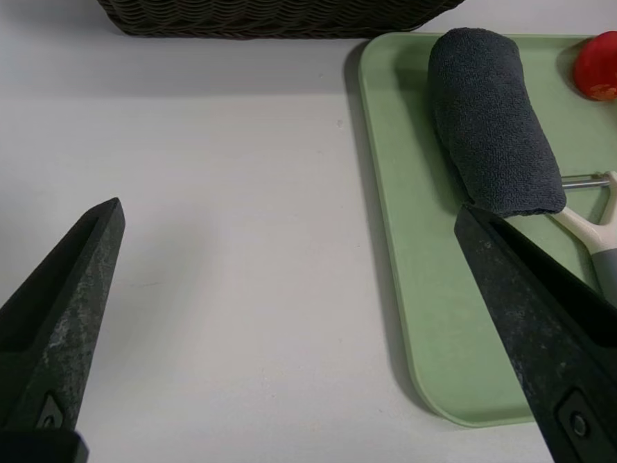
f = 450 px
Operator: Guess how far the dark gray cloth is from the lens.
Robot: I'd estimate 275 millimeters.
